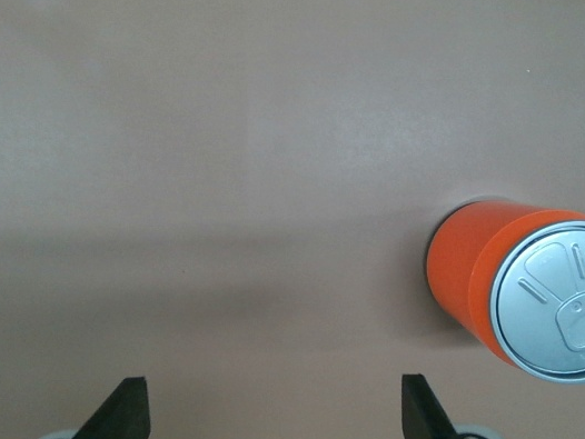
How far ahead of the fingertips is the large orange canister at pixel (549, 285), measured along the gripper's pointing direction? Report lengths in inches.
10.2 inches more.
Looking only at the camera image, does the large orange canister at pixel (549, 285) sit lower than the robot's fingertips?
No.
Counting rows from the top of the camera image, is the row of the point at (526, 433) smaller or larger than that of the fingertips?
The row number is larger for the point at (526, 433).
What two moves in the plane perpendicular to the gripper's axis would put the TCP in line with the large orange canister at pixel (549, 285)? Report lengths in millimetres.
The in-plane displacement from the gripper axis to the large orange canister at pixel (549, 285) amounts to 259 millimetres right and 31 millimetres down.
